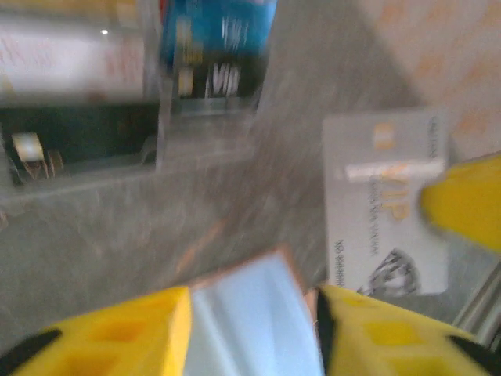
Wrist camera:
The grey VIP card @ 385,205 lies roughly 83 mm from the fingertips.
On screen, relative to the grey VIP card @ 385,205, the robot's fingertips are lower.
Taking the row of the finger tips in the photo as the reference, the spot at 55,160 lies above it.
